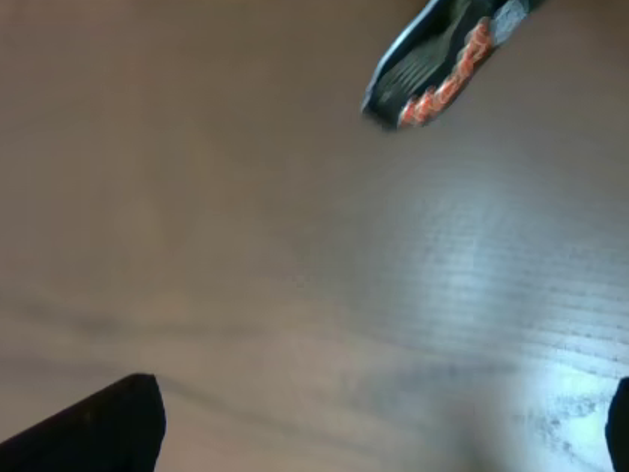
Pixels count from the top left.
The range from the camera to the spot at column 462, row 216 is 22.1cm.
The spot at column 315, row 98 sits 23.2cm from the camera.
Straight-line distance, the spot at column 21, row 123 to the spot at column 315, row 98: 19.4cm.
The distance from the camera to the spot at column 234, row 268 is 28.6cm.
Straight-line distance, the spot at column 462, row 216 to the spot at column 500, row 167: 2.9cm.
